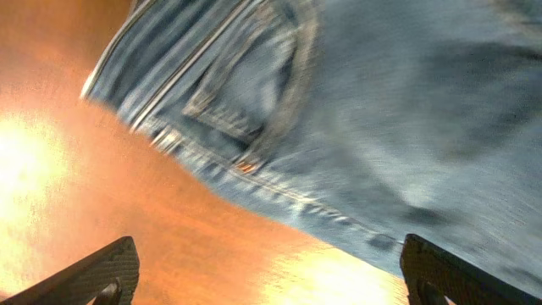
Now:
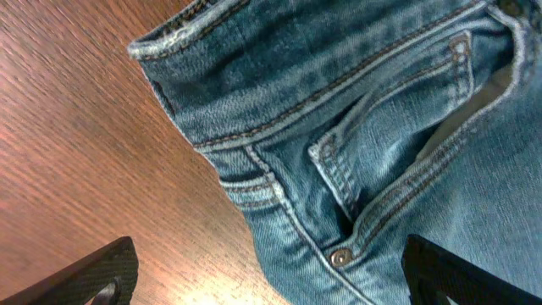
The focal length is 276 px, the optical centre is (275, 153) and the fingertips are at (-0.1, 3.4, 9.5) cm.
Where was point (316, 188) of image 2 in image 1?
[209, 130]
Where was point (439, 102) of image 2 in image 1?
[268, 52]
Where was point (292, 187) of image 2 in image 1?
[186, 131]
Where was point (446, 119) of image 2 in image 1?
[293, 56]
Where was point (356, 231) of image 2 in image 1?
[252, 148]
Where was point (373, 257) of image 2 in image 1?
[269, 162]
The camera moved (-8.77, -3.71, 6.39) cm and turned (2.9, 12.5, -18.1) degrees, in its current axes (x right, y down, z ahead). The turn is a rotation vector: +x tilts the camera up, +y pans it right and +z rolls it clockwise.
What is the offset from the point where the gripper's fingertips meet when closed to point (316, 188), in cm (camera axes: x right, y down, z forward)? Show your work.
Match in image 1: (209, 130)
Lens distortion: small
Without the rotation = (209, 130) rotated by (-2.9, -12.5, 18.1) degrees = (152, 112)
Parallax in x = 152 - 316 = -164 px
Pixels from centre = 152 - 275 = -123 px
Depth = (focal length * move right - pixels from centre * move ahead) / parallax = (276 * (-8.77) - (-123) * 6.39) / (-164) = (-2420.52 - (-785.97)) / (-164) = -1634.55 / (-164) = 10.0 cm
Right of the camera = (x - centre x) * depth / focal length = (316 - 275) * 10.0 / 276 = 1.5 cm
Down from the camera = (y - centre y) * depth / focal length = (188 - 153) * 10.0 / 276 = 1.3 cm
From the fingertips = (right, down, depth) - fingertips = (1.5, 1.3, 10.0) - (-0.1, 3.4, 9.5) = (1.6, -2.1, 0.5) cm
Between the fingers? maybe
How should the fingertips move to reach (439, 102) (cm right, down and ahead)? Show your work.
Match in image 1: (268, 52)
Lens distortion: small
Without the rotation = (268, 52) rotated by (-2.9, -12.5, 18.1) degrees = (238, 59)
Parallax in x = 238 - 439 = -201 px
Pixels from centre = 238 - 275 = -37 px
Depth = (focal length * move right - pixels from centre * move ahead) / parallax = (276 * (-8.77) - (-37) * 6.39) / (-201) = (-2420.52 - (-236.43)) / (-201) = -2184.09 / (-201) = 10.9 cm
Right of the camera = (x - centre x) * depth / focal length = (439 - 275) * 10.9 / 276 = 6.5 cm
Down from the camera = (y - centre y) * depth / focal length = (102 - 153) * 10.9 / 276 = -2.0 cm
From the fingertips = (right, down, depth) - fingertips = (6.5, -2.0, 10.9) - (-0.1, 3.4, 9.5) = (6.6, -5.4, 1.4) cm
Between the fingers? no
